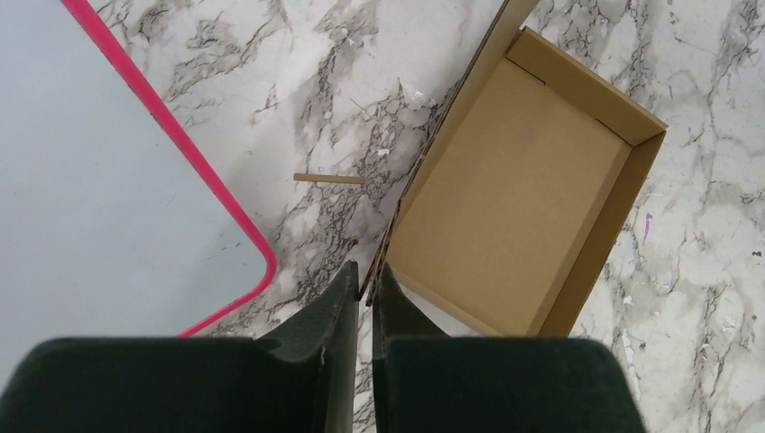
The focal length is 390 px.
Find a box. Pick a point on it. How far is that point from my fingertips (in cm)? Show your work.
Where the fingertips would meet: at (367, 270), depth ≈ 14.9 cm
Box: at (532, 166), depth ≈ 29.7 cm
Forward = object depth - fingertip depth = 29.7 - 14.9 = 14.8 cm
Right of the fingertips ≈ 11.9 cm
Down from the fingertips ≈ -6.0 cm
Total distance = √(forward² + right² + down²) = √(14.8² + 11.9² + (-6.0)²) = 19.9 cm
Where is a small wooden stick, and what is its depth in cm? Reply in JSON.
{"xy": [301, 176], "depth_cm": 27.1}
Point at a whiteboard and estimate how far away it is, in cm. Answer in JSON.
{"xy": [131, 256], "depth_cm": 17.7}
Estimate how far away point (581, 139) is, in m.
0.31
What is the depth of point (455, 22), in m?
0.30
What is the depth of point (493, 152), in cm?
29.3
